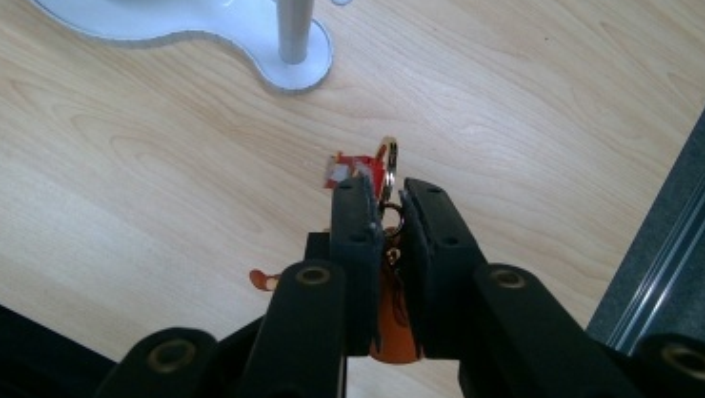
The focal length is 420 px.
[request] Please report the distance between the lens and the spot at pixel [248, 117]. Write numbers in words.
[reply] thirty-one centimetres
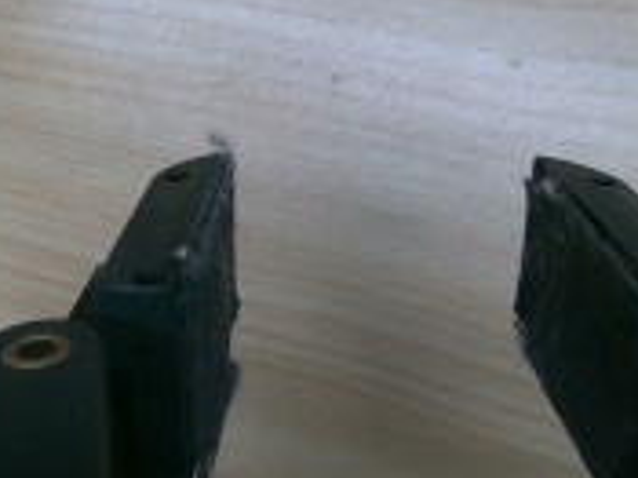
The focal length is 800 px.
[request] Please report the distance between the lens and the spot at pixel [362, 363]. Write numbers in words.
[reply] thirteen centimetres
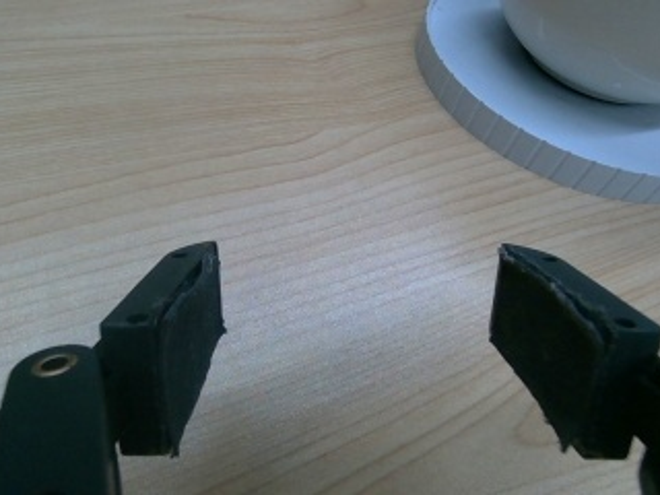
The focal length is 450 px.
[request] Please report the distance between the lens and the spot at pixel [275, 394]. Write numbers in words.
[reply] twelve centimetres
